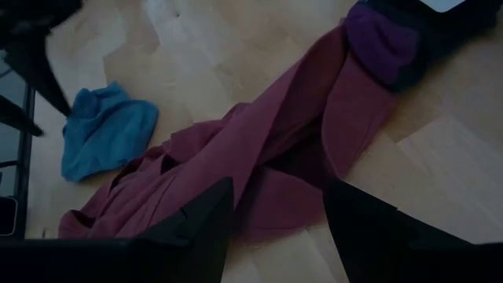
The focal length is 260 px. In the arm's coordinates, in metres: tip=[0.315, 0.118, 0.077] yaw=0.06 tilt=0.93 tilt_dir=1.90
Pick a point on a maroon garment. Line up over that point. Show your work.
Maroon garment: pixel (288, 140)
Where the gripper would land: (305, 220)
Gap right in the image ≈ -0.002 m
Gap up in the image ≈ 0.048 m
Image right, in the arm's axes = (cos(yaw), sin(yaw)) = (cos(0.06), sin(0.06)) = (0.998, 0.060)
Image up, in the arm's axes = (-sin(yaw), cos(yaw)) = (-0.060, 0.998)
Move = gap right × image right + gap up × image up = -0.002 × (0.998, 0.060) + 0.048 × (-0.060, 0.998) = (-0.005, 0.048) m
New position = tip + move = (0.315, 0.118) + (-0.005, 0.048) = (0.310, 0.166) m
Length of the move = √((-0.005)² + 0.048²) = 0.048 m
Lined up before the move (within 0.02 m)? 0.048 ≥ 0.02, so no
